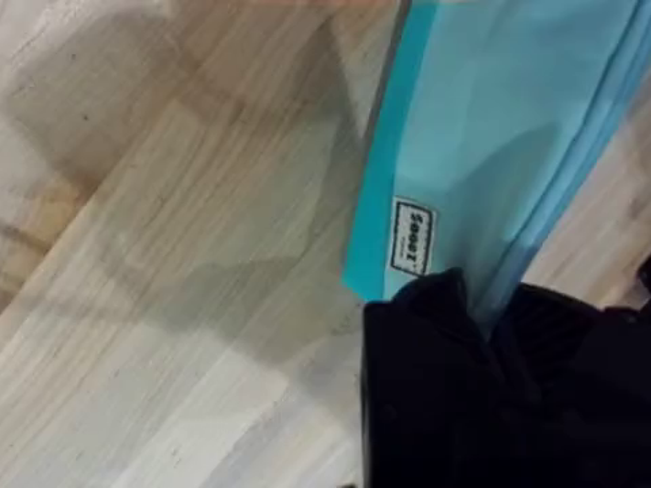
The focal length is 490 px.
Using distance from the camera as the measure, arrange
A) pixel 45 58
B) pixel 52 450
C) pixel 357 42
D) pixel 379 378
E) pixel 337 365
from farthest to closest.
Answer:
pixel 337 365 → pixel 52 450 → pixel 357 42 → pixel 45 58 → pixel 379 378

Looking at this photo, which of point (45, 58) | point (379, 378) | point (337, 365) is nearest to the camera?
point (379, 378)

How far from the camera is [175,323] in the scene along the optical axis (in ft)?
0.78

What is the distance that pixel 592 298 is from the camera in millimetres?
346

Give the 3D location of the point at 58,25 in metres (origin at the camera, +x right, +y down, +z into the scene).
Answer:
(-0.090, -0.074, 0.174)

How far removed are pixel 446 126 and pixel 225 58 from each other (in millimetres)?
90

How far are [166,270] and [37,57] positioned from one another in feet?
0.31

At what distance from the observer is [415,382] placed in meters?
0.13

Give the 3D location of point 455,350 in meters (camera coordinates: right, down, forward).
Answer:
(0.037, 0.030, 0.138)

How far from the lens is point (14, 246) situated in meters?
0.20

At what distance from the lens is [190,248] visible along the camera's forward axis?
224mm

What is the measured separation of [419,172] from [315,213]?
2.31 inches

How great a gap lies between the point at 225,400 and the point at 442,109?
0.605ft

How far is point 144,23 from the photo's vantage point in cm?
18.2

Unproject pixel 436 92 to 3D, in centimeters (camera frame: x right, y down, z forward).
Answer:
(4.5, -6.1, 19.7)

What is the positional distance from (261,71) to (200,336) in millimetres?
128

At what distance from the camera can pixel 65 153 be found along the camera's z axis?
0.627 feet

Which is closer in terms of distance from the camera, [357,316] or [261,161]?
[261,161]

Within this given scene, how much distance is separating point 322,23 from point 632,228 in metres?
0.26

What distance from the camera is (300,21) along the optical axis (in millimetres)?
200

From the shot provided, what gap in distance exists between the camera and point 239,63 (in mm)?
198

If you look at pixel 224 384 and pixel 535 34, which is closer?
pixel 535 34

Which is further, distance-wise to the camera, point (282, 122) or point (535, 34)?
point (282, 122)
